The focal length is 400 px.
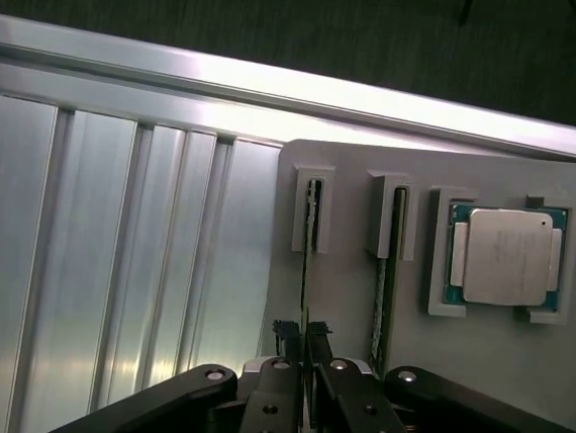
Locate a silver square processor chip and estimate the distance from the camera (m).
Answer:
[504,257], 0.175 m

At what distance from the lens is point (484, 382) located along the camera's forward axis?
192 mm

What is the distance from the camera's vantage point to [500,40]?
102.1cm

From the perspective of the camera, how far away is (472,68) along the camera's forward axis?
3.352 ft

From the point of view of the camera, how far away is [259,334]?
197 mm

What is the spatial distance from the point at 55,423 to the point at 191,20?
39.66 inches

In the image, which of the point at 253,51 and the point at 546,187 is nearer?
the point at 546,187

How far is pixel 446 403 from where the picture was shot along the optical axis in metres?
0.09

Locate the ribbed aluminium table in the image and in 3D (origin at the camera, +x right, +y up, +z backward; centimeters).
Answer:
[113,268], at (-8.7, -2.6, -19.7)

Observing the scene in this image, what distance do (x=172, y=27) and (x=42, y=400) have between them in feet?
3.27

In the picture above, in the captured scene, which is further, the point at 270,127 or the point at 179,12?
the point at 179,12

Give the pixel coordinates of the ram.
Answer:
[308,257]

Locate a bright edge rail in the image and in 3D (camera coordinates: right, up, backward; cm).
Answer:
(265,76), at (-1.1, 6.7, -19.0)

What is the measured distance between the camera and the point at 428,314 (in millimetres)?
189

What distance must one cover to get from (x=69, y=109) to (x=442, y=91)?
1.01m

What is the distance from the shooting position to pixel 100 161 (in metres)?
0.19

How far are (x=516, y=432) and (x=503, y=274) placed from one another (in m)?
0.11

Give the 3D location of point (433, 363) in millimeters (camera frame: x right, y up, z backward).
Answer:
(69, -70, -191)

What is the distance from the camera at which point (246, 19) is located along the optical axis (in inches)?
39.42

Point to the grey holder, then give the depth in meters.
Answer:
(347, 297), 0.188 meters

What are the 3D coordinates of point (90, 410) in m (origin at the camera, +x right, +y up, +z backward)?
(-0.101, -0.099, -0.201)
